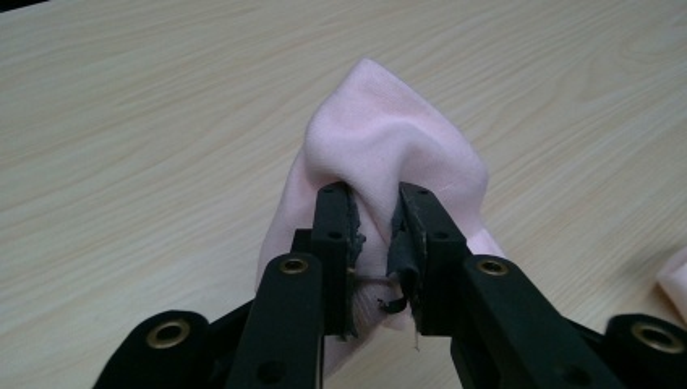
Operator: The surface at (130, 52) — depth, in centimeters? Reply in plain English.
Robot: About 29.0cm from the camera.
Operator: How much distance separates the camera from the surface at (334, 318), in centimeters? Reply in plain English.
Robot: 7.6cm.
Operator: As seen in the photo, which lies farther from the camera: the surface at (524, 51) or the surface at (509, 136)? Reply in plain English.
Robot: The surface at (524, 51) is deeper.
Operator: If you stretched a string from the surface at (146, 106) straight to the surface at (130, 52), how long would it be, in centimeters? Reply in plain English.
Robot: Looks like 7.1cm.
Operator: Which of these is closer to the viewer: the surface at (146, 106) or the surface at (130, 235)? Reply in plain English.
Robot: The surface at (130, 235), by the look of it.
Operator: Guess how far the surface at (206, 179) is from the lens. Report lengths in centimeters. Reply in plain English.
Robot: Around 22.1cm.
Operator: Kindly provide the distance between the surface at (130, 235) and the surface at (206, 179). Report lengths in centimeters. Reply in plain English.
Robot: It comes to 5.3cm.
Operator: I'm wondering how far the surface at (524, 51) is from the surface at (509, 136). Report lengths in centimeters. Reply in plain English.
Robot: approx 10.6cm
